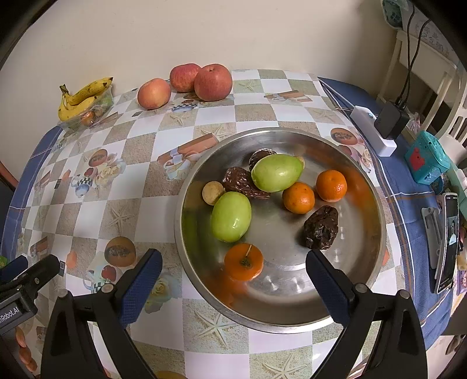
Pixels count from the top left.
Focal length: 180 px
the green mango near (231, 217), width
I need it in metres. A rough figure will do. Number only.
0.04
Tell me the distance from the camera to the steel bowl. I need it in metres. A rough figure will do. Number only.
0.15
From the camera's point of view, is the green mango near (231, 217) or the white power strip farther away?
white power strip
